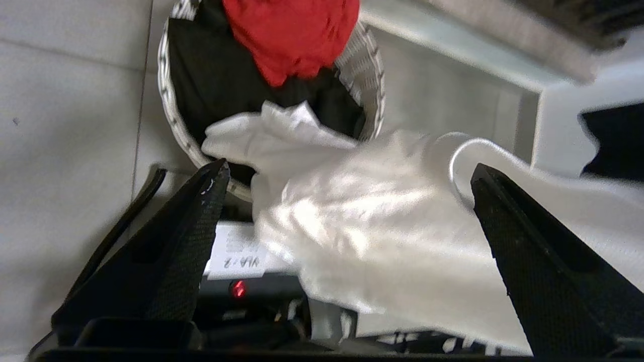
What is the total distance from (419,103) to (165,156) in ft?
2.693

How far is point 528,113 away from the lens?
1.334 metres

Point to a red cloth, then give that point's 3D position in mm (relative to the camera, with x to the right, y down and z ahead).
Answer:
(292, 36), at (-45, -218, 479)

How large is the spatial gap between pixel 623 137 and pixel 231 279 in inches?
27.28

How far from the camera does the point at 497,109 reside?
4.327 ft

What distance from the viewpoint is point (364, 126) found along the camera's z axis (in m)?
0.623

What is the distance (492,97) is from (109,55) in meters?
1.289

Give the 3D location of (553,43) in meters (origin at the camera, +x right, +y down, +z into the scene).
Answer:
(0.692, -0.422, 0.968)

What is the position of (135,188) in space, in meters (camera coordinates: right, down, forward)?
(-0.422, 0.009, 0.735)

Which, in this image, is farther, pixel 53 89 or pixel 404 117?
pixel 404 117

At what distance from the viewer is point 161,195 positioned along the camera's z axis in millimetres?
743

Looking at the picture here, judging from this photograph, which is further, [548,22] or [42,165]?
[548,22]

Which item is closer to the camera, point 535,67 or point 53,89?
point 53,89

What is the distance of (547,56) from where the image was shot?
0.963 m

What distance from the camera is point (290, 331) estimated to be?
0.514m

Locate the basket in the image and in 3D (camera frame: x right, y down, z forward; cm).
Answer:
[372,86], at (9.5, -18.7, 62.2)

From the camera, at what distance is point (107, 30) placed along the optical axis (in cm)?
68.7

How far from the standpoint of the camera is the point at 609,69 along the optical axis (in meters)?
1.071

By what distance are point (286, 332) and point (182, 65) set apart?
0.425 m
